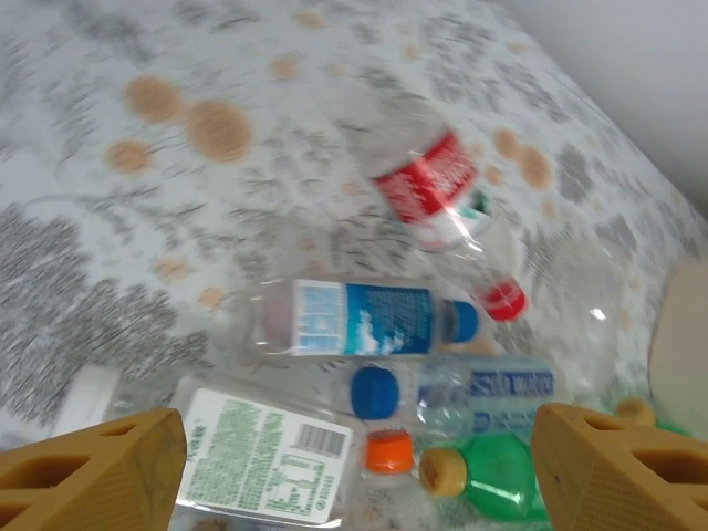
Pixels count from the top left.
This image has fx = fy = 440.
Input: Which way in the image, up or down, should the robot move the blue label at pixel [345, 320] to put it at the green bottle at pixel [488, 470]?
Output: down
Input: Which way must the blue label move to reach the white cap at pixel [94, 384], left or right?
Output: left
Input: The white cap at pixel [94, 384] needs to end up where the green bottle at pixel [488, 470] is; how far left/right, up/down and forward/back should it go by the camera's axes? In mm, please.
Output: right by 218, down by 81, forward by 82
